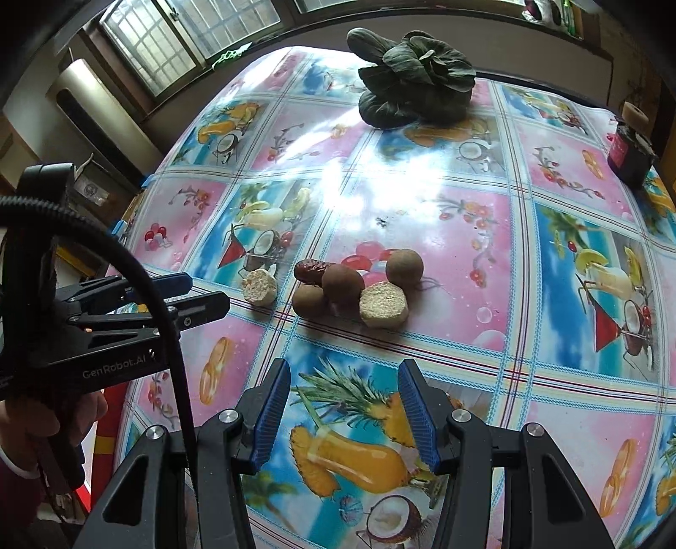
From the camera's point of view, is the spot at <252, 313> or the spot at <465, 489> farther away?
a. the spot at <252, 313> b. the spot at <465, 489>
a
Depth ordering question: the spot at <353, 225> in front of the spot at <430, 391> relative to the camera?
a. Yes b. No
b
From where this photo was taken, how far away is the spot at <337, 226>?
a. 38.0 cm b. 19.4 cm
b
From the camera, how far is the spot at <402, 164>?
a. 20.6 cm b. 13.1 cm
a
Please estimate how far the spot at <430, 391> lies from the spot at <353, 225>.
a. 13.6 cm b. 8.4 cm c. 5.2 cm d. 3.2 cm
a
